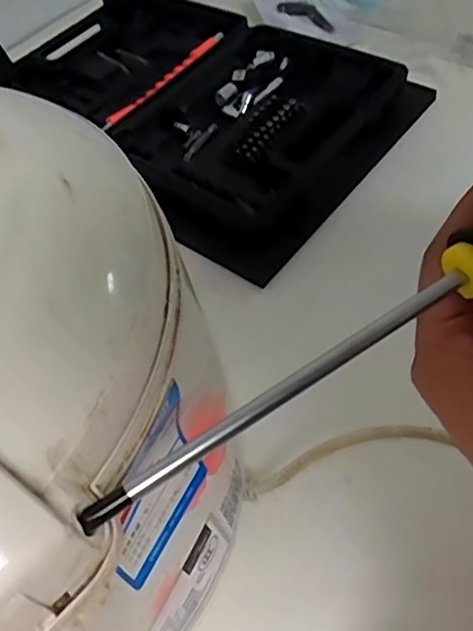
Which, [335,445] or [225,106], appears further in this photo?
[225,106]

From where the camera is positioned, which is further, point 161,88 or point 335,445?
point 161,88

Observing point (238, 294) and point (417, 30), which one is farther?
point (417, 30)

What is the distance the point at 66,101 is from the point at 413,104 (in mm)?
313

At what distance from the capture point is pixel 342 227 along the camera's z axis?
1.421 ft

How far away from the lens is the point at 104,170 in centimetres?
19.7

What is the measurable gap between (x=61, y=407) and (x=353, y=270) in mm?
293

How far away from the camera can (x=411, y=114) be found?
486 millimetres

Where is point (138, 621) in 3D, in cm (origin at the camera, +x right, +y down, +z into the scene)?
(-3.7, 11.6, 23.7)

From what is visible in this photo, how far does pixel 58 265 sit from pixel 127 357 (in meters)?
0.031

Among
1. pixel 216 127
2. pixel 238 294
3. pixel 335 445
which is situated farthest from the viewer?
pixel 216 127

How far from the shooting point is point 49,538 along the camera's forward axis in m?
0.136

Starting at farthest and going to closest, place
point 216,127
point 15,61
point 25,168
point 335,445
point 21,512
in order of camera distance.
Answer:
point 15,61 → point 216,127 → point 335,445 → point 25,168 → point 21,512

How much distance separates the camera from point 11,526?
13.3cm

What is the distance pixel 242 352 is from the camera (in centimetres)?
39.2

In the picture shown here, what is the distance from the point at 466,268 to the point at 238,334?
0.238m

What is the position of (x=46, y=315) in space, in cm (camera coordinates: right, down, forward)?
(-4.9, 0.0, 15.8)

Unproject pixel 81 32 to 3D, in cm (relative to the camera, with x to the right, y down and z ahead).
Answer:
(-16.0, -29.2, 60.8)

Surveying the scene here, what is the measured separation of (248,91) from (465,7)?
0.672 ft

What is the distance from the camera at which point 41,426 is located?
15.0 cm

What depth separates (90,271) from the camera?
0.169 m

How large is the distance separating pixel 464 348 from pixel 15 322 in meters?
0.126

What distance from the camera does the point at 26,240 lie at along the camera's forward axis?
16.5 centimetres
